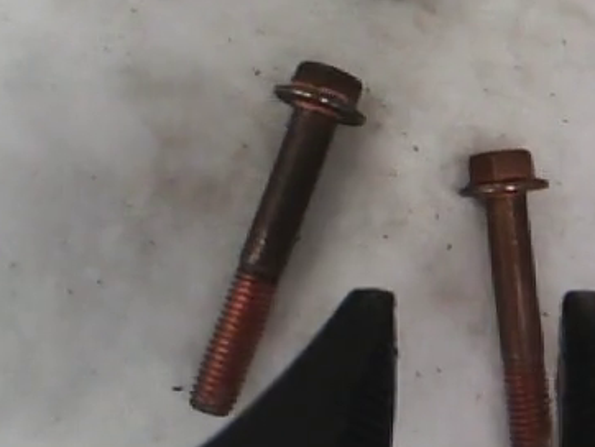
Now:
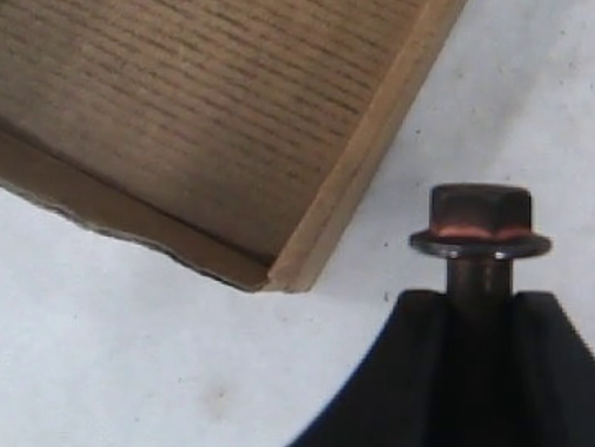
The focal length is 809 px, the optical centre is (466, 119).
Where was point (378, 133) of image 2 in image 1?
out of view
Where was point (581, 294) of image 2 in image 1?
out of view
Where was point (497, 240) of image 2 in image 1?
moved
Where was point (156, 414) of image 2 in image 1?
out of view
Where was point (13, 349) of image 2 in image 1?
out of view
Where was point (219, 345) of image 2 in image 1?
out of view
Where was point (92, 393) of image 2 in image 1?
out of view
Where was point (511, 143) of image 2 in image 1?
out of view
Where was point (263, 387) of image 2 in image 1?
out of view
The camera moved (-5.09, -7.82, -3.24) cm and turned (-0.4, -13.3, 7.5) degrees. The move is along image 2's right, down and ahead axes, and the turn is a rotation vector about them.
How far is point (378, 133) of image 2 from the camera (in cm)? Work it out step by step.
Match in image 1: out of view, so can't triangulate
Depth by eye ≈ 20.4 cm
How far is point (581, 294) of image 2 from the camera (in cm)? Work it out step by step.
Match in image 1: out of view, so can't triangulate
Depth by eye ≈ 22.7 cm
